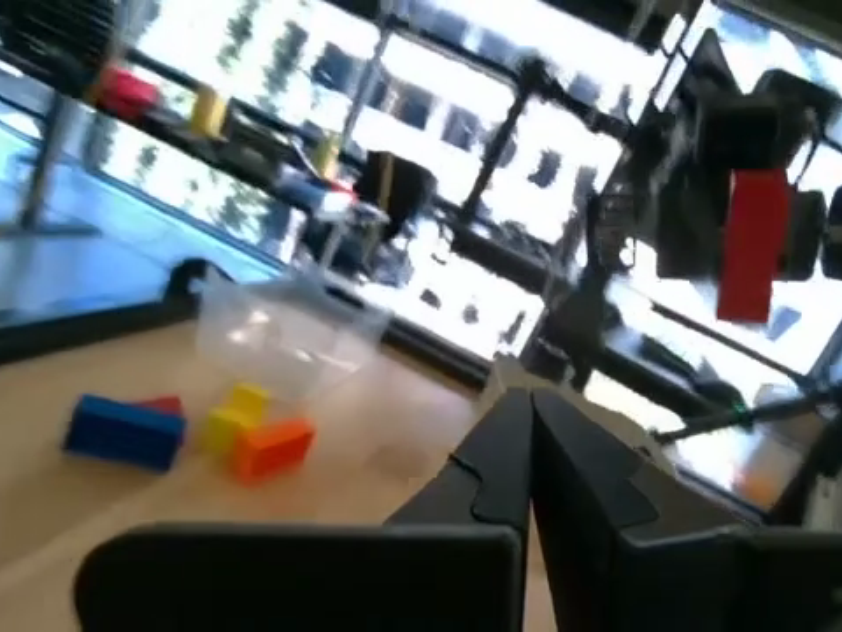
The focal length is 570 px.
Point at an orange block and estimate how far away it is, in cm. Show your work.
Position in the image: (272, 446)
Edges: (234, 466), (313, 427)
Size in the image = sqrt((313 - 234)^2 + (466 - 427)^2) = 88 px
Physical size: about 6.7 cm
Depth = focal length * physical size / size in the image = 570 * 6.7 / 88 = 43.4 cm
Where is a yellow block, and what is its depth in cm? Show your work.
Position in the image: (228, 423)
Edges: (217, 454), (236, 412)
Size in the image = sqrt((236 - 217)^2 + (454 - 412)^2) = 46 px
Physical size: about 3.3 cm
Depth = focal length * physical size / size in the image = 570 * 3.3 / 46 = 40.9 cm
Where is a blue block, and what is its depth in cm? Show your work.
Position in the image: (123, 432)
Edges: (119, 460), (131, 405)
Size in the image = sqrt((131 - 119)^2 + (460 - 405)^2) = 56 px
Physical size: about 3.6 cm
Depth = focal length * physical size / size in the image = 570 * 3.6 / 56 = 36.6 cm
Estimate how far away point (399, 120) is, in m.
3.474
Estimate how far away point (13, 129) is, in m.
3.370
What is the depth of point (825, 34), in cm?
296.0
